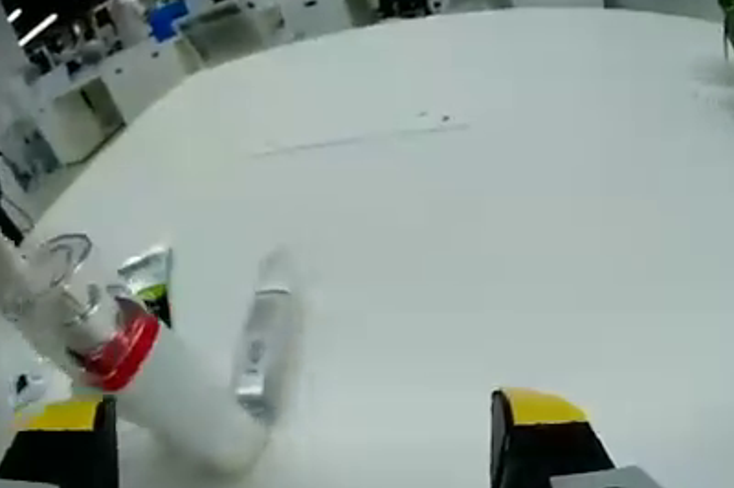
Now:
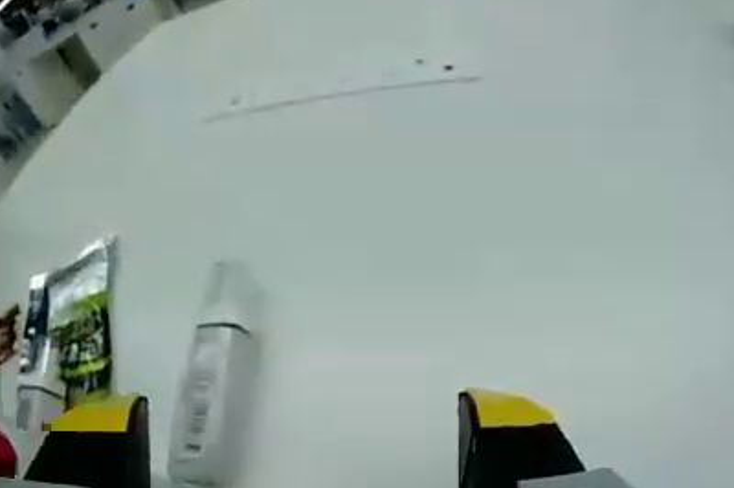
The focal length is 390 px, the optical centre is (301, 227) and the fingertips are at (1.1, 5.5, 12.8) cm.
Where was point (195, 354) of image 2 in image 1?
[250, 317]
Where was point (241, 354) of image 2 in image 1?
[288, 317]
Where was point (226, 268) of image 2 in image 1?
[276, 256]
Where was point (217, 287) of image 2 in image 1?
[267, 271]
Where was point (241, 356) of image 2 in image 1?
[287, 318]
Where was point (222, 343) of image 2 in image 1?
[275, 307]
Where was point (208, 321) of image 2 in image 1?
[263, 289]
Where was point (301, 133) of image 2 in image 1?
[328, 169]
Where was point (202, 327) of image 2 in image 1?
[259, 293]
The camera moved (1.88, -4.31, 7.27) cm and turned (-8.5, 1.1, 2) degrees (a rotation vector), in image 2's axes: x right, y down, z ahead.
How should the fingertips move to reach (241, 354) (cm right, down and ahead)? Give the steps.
Same point in image 1: (288, 317)
Lens distortion: small
Corrected for the turn = (288, 317) rotated by (8.5, -1.1, -2) degrees = (283, 258)
Parallax in y = 258 − 354 = -96 px
Pixels from centre = 258 − 227 = 31 px
Depth = (focal length × move down − pixels from centre × move ahead) ÷ parallax = (390 × (-4.31) − 31 × 7.27) ÷ (-96) = (-1680.9 − 225.37) ÷ (-96) = -1906.27 ÷ (-96) = 19.9 cm
Right of the camera ≈ -3.2 cm
Down from the camera ≈ 6.8 cm
Offset = (right, down, depth) − fingertips = (-3.2, 6.8, 19.9) − (1.1, 5.5, 12.8) = (-4.3, 1.3, 7.1) cm
Would the fingertips close on that exact spot? no
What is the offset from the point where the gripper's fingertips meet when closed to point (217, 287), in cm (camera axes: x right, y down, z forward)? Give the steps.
Same point in image 1: (267, 271)
Lens distortion: small
Corrected for the turn = (267, 271) rotated by (8.5, -1.1, -2) degrees = (260, 214)
Parallax in y = 214 − 287 = -73 px
Pixels from centre = 214 − 227 = -13 px
Depth = (focal length × move down − pixels from centre × move ahead) ÷ parallax = (390 × (-4.31) − (-13) × 7.27) ÷ (-73) = (-1680.9 − (-94.51)) ÷ (-73) = -1586.39 ÷ (-73) = 21.7 cm
Right of the camera = (x − centre x) × depth ÷ focal length = (217 − 301) × 21.7 ÷ 390 = -4.7 cm
Down from the camera = (y − centre y) × depth ÷ focal length = (287 − 227) × 21.7 ÷ 390 = 3.3 cm
Offset = (right, down, depth) − fingertips = (-4.7, 3.3, 21.7) − (1.1, 5.5, 12.8) = (-5.8, -2.2, 8.9) cm
Would the fingertips close on that exact spot? no
